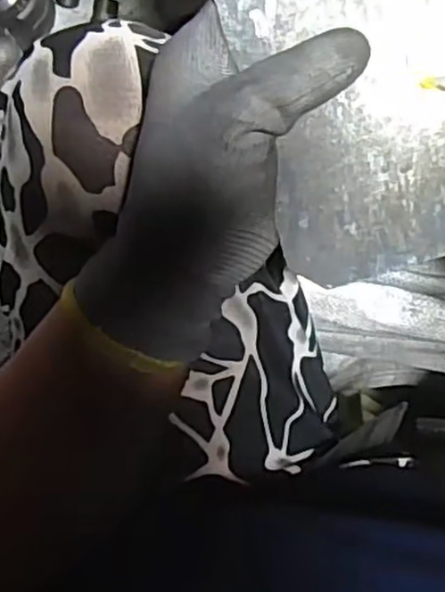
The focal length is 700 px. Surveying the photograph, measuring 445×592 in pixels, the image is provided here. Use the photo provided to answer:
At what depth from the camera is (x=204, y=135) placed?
0.726ft

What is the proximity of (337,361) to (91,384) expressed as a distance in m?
0.384

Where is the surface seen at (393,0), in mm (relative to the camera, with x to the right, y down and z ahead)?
(60, -105, 237)

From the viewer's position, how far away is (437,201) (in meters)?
0.264

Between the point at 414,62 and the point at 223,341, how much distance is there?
14.4 centimetres

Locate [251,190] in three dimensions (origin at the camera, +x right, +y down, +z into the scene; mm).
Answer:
(9, -36, 230)

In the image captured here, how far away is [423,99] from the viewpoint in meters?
0.250

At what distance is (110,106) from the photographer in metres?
0.267

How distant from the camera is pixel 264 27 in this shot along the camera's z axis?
235mm

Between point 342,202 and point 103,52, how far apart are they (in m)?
0.114

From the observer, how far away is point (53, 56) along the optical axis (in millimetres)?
276

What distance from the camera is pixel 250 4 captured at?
0.233 meters

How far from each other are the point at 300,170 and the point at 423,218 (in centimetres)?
5.1

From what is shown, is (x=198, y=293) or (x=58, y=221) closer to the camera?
(x=198, y=293)

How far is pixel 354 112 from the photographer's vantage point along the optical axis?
249 mm

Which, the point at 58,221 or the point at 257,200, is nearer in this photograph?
the point at 257,200

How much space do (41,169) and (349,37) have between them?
0.130 m

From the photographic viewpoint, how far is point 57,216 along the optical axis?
281 mm

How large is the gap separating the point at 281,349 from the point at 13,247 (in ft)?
0.458

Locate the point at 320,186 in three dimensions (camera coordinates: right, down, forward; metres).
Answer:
(0.036, -0.042, 0.258)
